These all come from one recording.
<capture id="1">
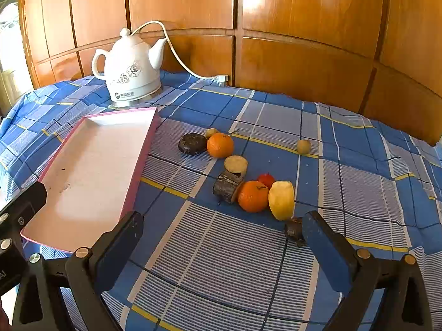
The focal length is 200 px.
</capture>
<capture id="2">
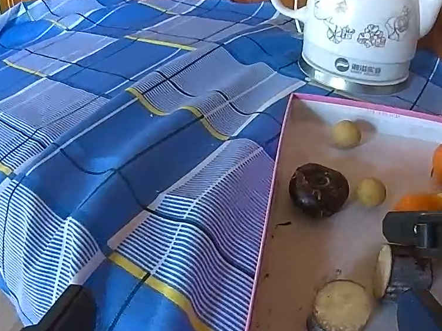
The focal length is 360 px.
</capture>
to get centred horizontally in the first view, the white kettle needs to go right.
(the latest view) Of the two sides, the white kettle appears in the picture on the right.
